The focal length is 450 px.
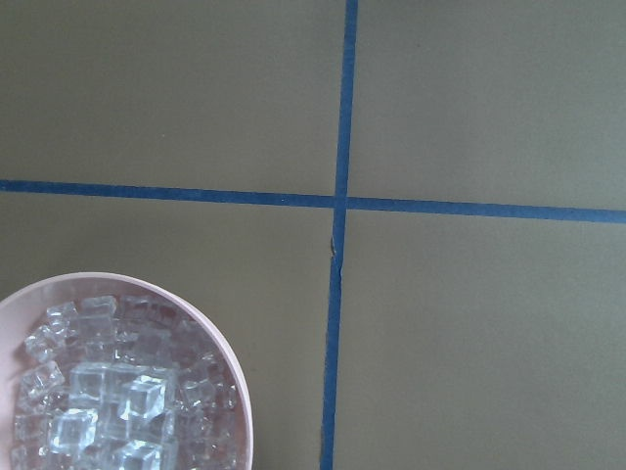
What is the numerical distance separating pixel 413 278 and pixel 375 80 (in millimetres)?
167

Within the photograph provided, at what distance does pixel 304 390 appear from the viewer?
14.33 inches

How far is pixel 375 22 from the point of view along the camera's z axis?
38.1 cm

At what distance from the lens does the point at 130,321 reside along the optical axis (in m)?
0.327

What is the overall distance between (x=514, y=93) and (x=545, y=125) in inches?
1.44

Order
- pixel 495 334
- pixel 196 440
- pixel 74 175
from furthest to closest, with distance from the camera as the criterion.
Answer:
pixel 74 175, pixel 495 334, pixel 196 440

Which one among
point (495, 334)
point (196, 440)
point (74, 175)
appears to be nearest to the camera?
point (196, 440)

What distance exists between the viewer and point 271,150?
14.92 inches

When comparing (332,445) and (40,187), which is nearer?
(332,445)

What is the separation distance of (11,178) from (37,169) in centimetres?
2.5

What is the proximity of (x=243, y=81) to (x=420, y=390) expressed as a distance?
0.293m

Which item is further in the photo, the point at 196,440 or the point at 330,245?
the point at 330,245

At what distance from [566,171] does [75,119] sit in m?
0.413

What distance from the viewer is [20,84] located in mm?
395

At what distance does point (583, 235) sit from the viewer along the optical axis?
361 mm

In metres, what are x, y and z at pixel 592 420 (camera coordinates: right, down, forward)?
(0.217, 0.146, 0.351)

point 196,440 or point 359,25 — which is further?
point 359,25

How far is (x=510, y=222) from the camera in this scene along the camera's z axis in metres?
0.365

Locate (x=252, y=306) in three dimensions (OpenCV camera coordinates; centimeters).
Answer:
(-5.0, 6.0, 37.1)

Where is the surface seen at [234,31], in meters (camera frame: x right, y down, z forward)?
(-0.069, -0.173, 0.388)

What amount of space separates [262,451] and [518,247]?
0.863 feet

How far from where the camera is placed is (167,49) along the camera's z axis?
0.390m

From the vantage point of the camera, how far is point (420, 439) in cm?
35.7
